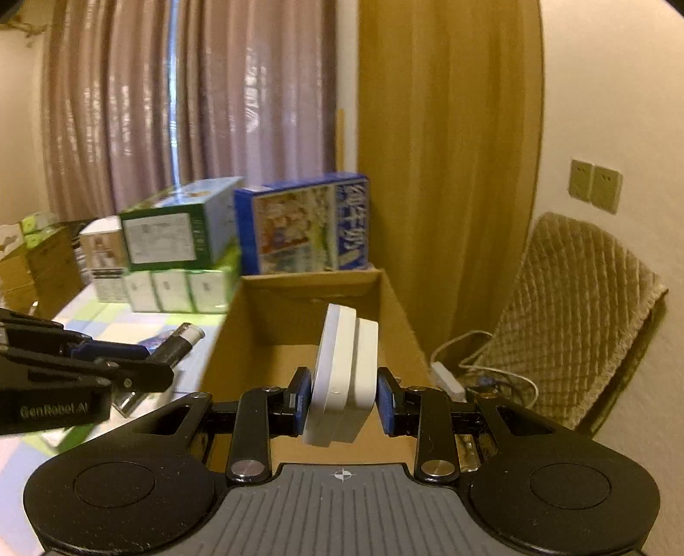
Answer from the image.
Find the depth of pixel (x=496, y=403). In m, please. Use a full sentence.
In this image, the depth of pixel (x=496, y=403) is roughly 0.080 m.
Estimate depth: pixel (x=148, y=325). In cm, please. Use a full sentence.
Pixel (x=148, y=325) is at a depth of 57.7 cm.
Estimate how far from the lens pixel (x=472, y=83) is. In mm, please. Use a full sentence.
Pixel (x=472, y=83) lies at roughly 653 mm from the camera.
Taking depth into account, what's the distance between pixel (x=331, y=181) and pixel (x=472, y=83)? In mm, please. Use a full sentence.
distance from pixel (x=331, y=181) to pixel (x=472, y=83) is roughly 449 mm
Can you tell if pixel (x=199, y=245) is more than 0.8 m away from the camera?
no
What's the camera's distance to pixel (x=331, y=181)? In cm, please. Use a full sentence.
Measured from the camera, pixel (x=331, y=181) is 64.5 cm away.
